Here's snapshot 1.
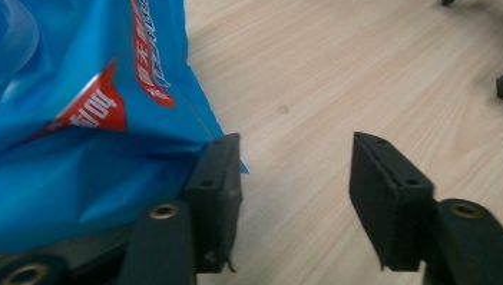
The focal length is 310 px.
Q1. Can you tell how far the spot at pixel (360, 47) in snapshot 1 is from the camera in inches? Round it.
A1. Around 8 in.

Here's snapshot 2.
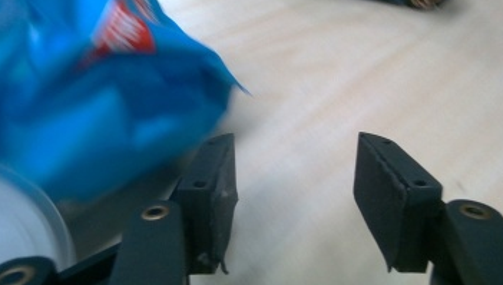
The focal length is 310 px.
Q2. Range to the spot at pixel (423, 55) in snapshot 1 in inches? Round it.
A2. Around 8 in.

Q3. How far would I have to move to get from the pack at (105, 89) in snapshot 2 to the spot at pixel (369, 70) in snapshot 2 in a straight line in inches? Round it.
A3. Around 5 in.

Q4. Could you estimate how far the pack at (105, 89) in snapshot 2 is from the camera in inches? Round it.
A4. Around 4 in.

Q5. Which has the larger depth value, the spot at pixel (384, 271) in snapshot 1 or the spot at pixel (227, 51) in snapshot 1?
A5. The spot at pixel (227, 51) in snapshot 1.

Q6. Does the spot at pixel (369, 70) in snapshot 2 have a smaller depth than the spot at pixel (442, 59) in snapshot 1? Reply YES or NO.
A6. YES.

